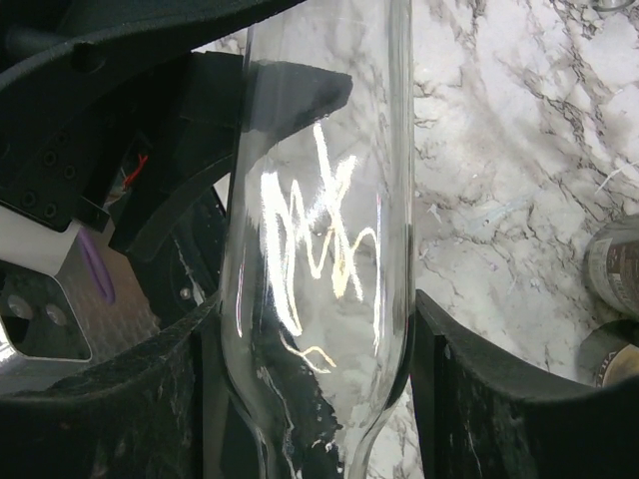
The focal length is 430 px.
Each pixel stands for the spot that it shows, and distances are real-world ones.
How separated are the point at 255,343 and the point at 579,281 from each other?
0.30m

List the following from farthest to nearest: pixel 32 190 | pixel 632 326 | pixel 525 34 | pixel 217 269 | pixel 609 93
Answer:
pixel 217 269, pixel 525 34, pixel 609 93, pixel 632 326, pixel 32 190

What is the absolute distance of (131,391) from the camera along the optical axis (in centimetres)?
6.9

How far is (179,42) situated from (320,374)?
103 millimetres

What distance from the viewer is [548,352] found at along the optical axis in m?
0.33

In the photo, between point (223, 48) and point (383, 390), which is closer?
point (383, 390)

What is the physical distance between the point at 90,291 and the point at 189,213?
0.15 m

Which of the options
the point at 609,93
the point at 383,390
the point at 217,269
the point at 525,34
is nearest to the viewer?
the point at 383,390

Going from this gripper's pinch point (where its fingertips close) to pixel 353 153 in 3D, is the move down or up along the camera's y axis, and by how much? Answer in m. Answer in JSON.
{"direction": "up", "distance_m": 0.046}

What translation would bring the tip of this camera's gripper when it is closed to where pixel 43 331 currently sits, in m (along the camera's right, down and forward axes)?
(-0.099, 0.013, 0.006)

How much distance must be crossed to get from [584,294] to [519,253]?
5.7 centimetres

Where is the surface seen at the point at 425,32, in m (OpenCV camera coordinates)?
(0.095, -0.184, 0.380)

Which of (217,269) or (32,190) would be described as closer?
(32,190)

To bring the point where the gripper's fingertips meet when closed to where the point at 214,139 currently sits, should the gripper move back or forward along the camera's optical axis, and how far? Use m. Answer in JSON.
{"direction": "forward", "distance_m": 0.040}

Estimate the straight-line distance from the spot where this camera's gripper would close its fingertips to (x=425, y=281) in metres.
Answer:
0.24

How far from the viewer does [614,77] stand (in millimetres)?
325

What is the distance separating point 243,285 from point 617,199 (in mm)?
322

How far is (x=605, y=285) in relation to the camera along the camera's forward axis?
0.26m

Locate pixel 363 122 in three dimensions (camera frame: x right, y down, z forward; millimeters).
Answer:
(14, -37, 136)

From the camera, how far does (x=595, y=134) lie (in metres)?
0.33

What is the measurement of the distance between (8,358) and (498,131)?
13.84 inches

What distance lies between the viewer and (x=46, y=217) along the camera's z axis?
15.3 cm

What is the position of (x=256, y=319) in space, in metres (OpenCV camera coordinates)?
(-0.017, 0.022, 0.121)

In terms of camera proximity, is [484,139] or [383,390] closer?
[383,390]

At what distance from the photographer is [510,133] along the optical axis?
13.80 inches

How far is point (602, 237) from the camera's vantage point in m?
0.28

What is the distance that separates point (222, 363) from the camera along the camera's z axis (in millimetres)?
118
